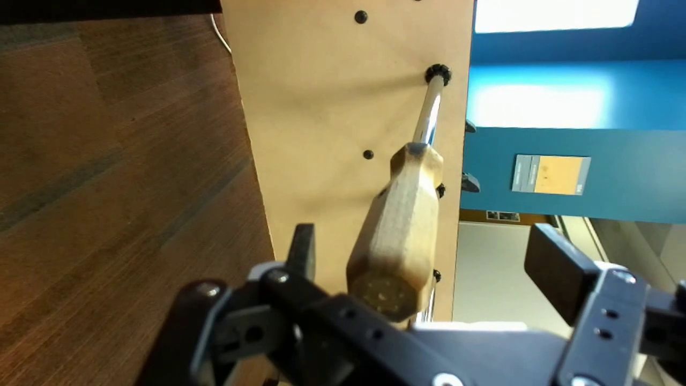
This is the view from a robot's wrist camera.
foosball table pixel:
(322, 133)
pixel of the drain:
not in this picture
